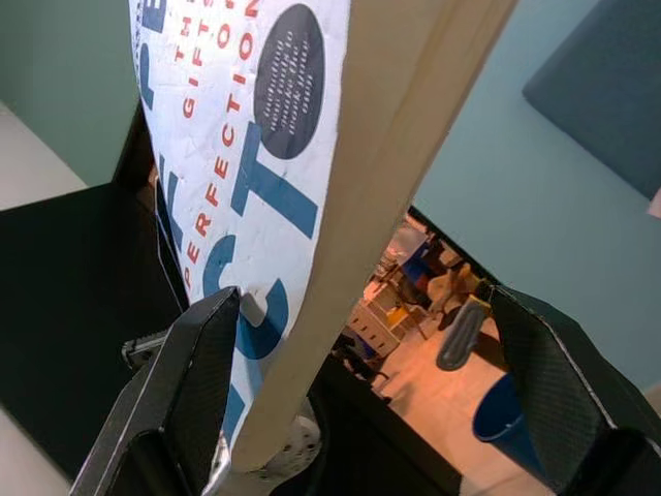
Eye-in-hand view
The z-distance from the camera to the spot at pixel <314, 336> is 4 inches.
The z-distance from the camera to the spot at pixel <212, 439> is 3 inches.
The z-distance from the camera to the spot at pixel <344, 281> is 4 inches.
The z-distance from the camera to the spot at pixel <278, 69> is 4 inches.
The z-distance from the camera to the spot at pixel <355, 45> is 3 inches.
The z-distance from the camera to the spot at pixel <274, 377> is 4 inches.
